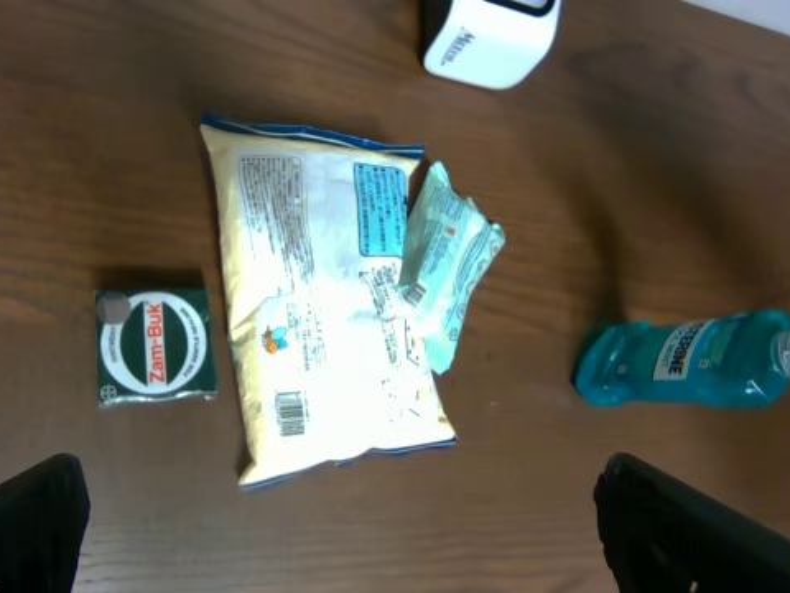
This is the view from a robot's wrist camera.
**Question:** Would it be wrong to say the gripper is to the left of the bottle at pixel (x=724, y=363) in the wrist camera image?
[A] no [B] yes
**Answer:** A

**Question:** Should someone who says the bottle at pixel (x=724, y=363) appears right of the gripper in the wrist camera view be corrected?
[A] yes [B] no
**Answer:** B

